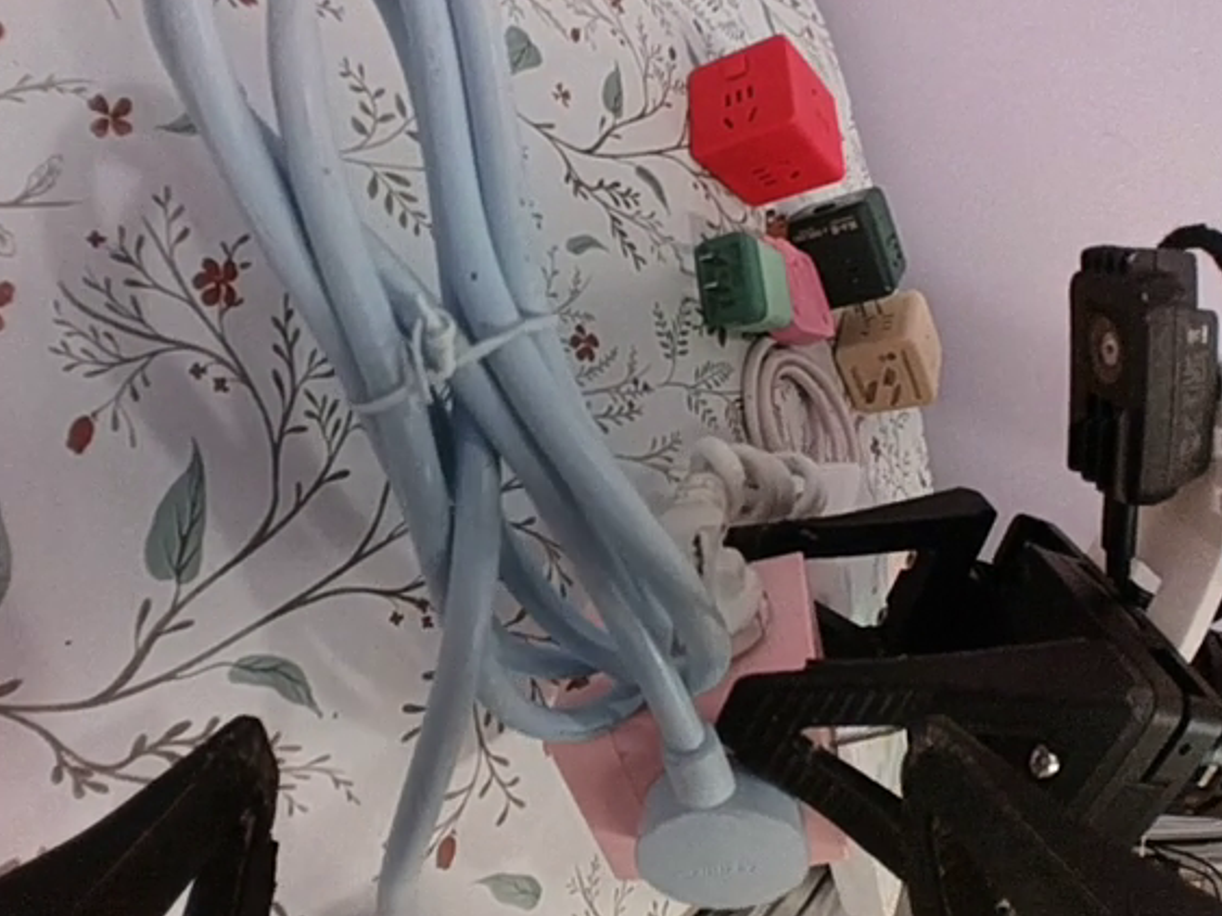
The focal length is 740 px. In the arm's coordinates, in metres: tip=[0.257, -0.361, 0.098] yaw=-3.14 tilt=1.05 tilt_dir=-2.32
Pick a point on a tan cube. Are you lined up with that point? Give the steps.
Tan cube: pixel (886, 337)
Going straight down, the gripper lands at: (429, 734)
Offset right in the image ≈ 0.350 m
Offset up in the image ≈ 0.168 m
Image right, in the arm's axes = (cos(yaw), sin(yaw)) = (cos(-3.14), sin(-3.14)) = (-1.000, -0.002)
Image up, in the arm's axes = (-sin(yaw), cos(yaw)) = (0.002, -1.000)
Move = offset right · image right + offset up · image up = 0.350 · (-1.000, -0.002) + 0.168 · (0.002, -1.000) = (-0.350, -0.169) m
New position = tip + move = (0.257, -0.361) + (-0.350, -0.169) = (-0.093, -0.530) m
Distance to move = √((-0.350)² + (-0.169)²) = 0.389 m
Lined up (within 0.02 m)? 0.389 ≥ 0.02, so no
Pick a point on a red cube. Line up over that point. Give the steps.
Red cube: pixel (765, 129)
Going straight down, the gripper lands at: (429, 734)
Offset right in the image ≈ 0.190 m
Offset up in the image ≈ 0.228 m
Image right, in the arm's axes = (cos(yaw), sin(yaw)) = (cos(-3.14), sin(-3.14)) = (-1.000, -0.002)
Image up, in the arm's axes = (-sin(yaw), cos(yaw)) = (0.002, -1.000)
Move = offset right · image right + offset up · image up = 0.190 · (-1.000, -0.002) + 0.228 · (0.002, -1.000) = (-0.190, -0.228) m
New position = tip + move = (0.257, -0.361) + (-0.190, -0.228) = (0.067, -0.589) m
Distance to move = √((-0.190)² + (-0.228)²) = 0.297 m
Lined up already (within 0.02 m)? 0.297 ≥ 0.02, so no
